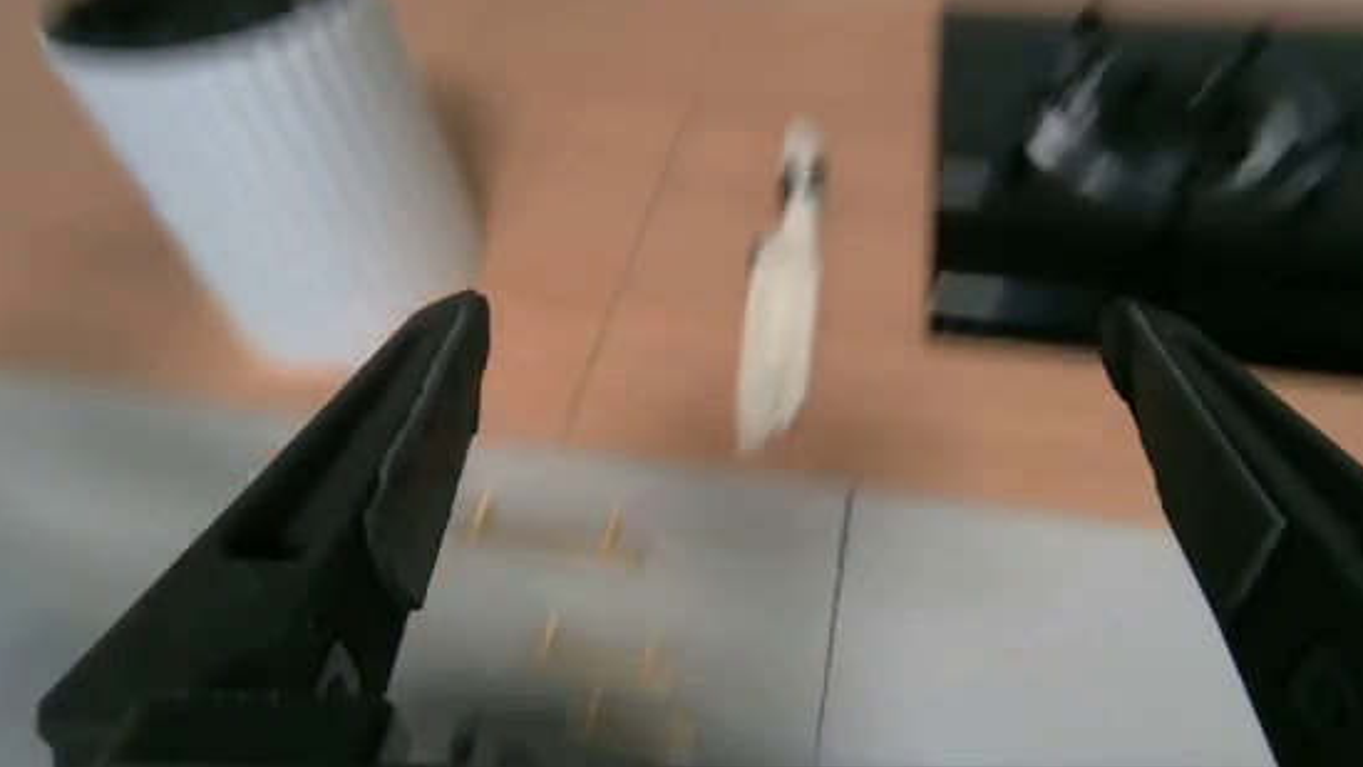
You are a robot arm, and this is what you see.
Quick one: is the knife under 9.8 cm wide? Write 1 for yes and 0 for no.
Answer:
1
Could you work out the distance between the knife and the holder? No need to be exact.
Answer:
28 cm
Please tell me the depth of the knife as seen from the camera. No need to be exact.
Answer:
49 cm
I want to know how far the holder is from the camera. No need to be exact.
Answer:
35 cm
